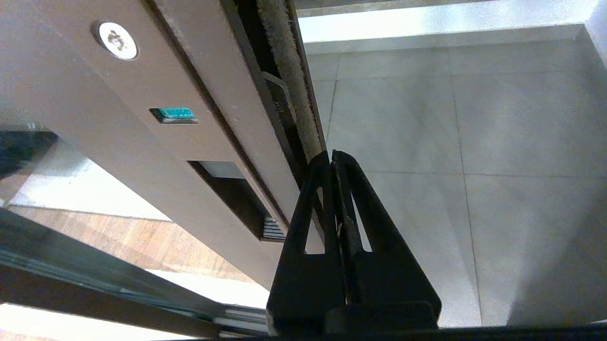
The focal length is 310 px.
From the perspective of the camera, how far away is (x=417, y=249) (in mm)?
1046

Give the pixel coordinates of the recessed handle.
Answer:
(232, 199)

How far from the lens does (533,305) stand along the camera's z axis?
91.5 centimetres

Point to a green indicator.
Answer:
[176, 114]
